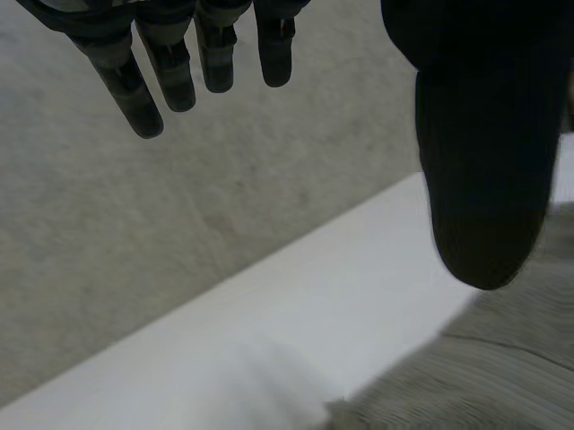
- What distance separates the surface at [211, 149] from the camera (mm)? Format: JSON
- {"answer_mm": 639}
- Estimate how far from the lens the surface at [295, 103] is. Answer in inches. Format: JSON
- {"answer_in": 27.8}
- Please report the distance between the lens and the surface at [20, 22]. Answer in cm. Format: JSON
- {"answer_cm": 51.2}
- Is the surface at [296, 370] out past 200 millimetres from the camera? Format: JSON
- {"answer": true}
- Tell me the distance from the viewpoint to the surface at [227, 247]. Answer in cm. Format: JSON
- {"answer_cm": 65.7}
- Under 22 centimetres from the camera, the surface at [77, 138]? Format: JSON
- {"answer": false}
